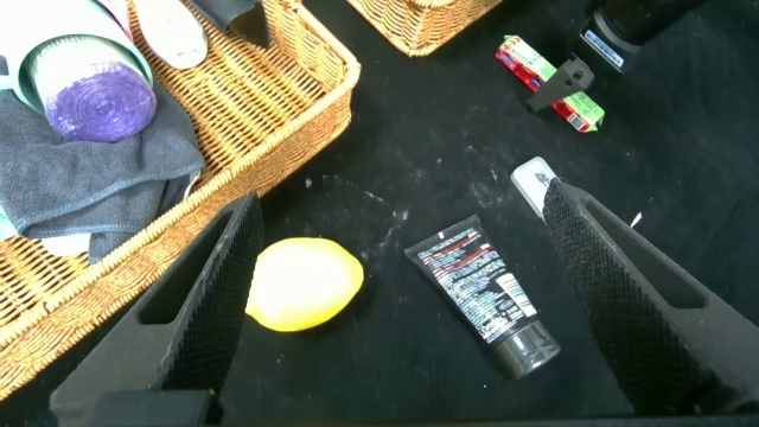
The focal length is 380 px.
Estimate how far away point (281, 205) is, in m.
0.33
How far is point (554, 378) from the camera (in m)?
0.31
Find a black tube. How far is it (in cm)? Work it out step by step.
Position in the image: (457, 259)
Opposite edges: (439, 232), (528, 372)
Apparent span = sqrt((528 - 439)^2 + (372 - 232)^2) = 166 px
True span: about 12.8 cm
Distance = focal length * true span / apparent span = 380 * 12.8 / 166 = 29.3 cm
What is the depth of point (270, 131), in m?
0.35
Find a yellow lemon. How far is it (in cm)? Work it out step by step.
Position in the image: (310, 273)
Opposite edges: (296, 330), (317, 238)
Apparent span = sqrt((317 - 296)^2 + (330 - 238)^2) = 94 px
True span: about 6.4 cm
Distance = focal length * true span / apparent span = 380 * 6.4 / 94 = 25.9 cm
